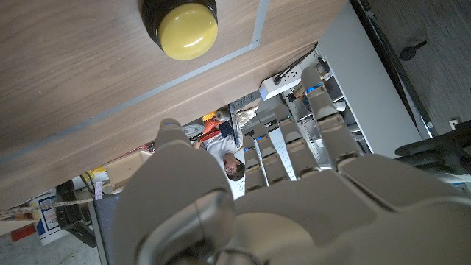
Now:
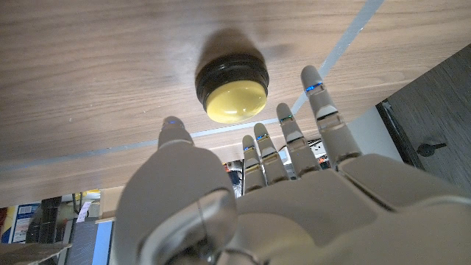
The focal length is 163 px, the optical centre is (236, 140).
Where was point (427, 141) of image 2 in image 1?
[409, 43]
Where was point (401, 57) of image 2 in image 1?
out of view
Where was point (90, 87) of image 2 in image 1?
[42, 49]
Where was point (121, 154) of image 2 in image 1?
[106, 122]
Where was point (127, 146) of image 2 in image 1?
[108, 112]
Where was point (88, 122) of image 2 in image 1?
[59, 92]
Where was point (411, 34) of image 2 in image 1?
out of view
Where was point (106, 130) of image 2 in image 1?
[80, 98]
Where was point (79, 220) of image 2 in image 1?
[97, 198]
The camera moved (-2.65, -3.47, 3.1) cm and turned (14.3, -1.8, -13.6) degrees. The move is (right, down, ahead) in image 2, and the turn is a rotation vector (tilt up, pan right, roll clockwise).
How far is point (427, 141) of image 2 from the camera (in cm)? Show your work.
In image 1: (409, 43)
Lens distortion: small, but non-square pixels can throw off triangulation
Depth by eye ≈ 120.4 cm
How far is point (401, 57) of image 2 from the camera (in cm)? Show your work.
In image 1: out of view, so can't triangulate
Depth by eye ≈ 22.6 cm
